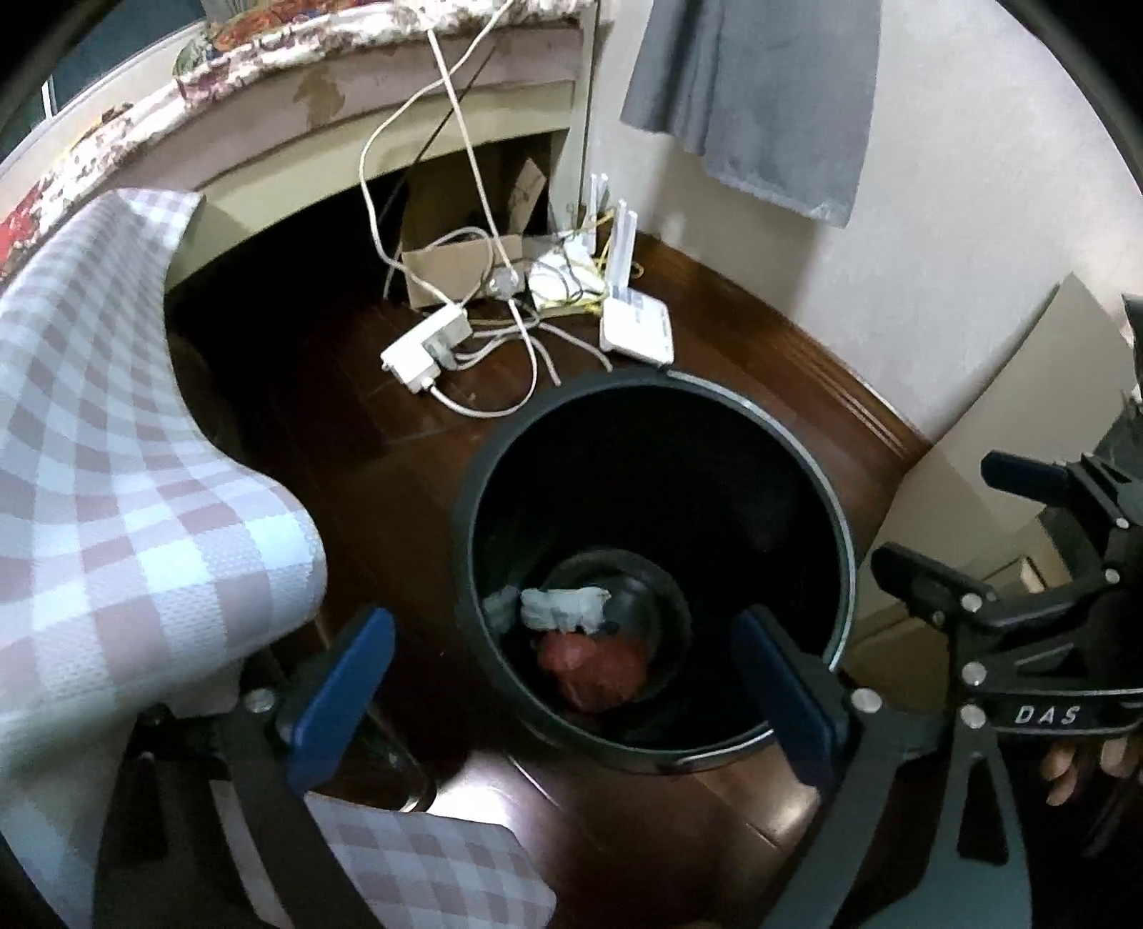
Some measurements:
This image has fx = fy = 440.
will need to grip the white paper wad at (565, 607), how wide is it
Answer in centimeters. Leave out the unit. 4.4
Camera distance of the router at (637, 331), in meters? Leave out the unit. 0.610
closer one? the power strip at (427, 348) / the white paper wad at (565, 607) white paper wad
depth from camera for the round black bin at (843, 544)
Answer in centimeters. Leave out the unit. 22.8
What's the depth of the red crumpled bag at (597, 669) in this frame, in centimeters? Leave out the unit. 37.3
